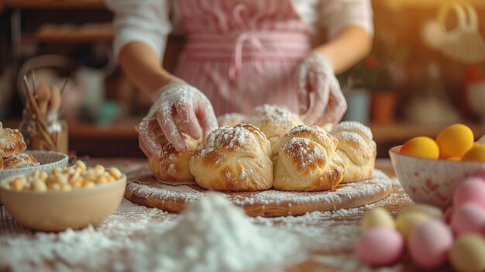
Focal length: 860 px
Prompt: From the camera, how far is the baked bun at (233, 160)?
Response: It's about 1.140m away.

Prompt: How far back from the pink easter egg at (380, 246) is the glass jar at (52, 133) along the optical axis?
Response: Estimated 0.396m.

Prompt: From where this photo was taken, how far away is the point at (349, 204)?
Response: It's about 1.121m away.

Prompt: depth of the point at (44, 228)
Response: Looks like 0.999m.

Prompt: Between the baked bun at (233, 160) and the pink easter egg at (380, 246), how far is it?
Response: The distance is about 0.293m.

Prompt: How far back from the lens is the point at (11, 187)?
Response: Its depth is about 0.993m.

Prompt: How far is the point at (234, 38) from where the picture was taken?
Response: The point at (234, 38) sits about 1.526m away.

